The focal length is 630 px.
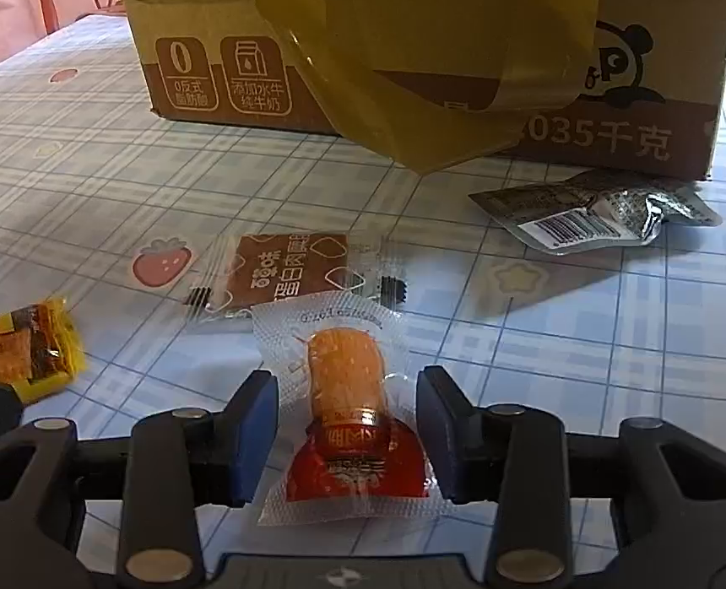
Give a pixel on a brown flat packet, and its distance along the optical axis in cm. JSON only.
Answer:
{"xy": [295, 277], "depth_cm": 21.8}

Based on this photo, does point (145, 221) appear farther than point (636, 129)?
Yes

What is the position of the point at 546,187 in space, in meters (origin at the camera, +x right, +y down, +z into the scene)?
(0.071, -0.040, 0.234)

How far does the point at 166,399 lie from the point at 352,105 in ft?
0.38

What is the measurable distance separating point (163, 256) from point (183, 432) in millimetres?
162

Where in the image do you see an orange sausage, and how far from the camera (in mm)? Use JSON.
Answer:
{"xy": [349, 416], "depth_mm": 137}

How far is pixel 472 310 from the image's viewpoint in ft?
0.65

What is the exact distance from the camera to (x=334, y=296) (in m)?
0.20

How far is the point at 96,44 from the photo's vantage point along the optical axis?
0.49m

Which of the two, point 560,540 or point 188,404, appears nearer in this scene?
point 560,540

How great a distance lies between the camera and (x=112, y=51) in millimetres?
470

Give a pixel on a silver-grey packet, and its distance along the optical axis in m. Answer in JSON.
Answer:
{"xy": [594, 213], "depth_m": 0.212}

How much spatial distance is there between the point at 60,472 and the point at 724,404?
162 millimetres

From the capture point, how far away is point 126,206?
0.900 ft

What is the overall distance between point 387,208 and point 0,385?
0.515 feet

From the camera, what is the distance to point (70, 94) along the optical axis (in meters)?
0.41

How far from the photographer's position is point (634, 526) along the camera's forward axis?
0.07 metres

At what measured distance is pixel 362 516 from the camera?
13.3cm

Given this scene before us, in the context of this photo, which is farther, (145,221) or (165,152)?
(165,152)

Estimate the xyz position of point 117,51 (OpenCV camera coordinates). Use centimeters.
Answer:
(-20.5, -20.0, 46.7)
